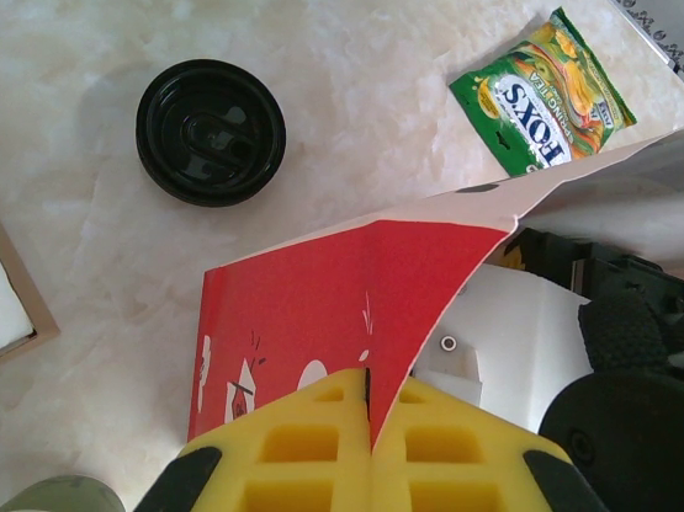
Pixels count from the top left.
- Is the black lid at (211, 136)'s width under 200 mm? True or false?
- True.
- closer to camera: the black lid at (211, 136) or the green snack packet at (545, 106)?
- The black lid is closer to the camera.
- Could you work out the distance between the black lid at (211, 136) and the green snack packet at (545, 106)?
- Somewhere around 281 mm.
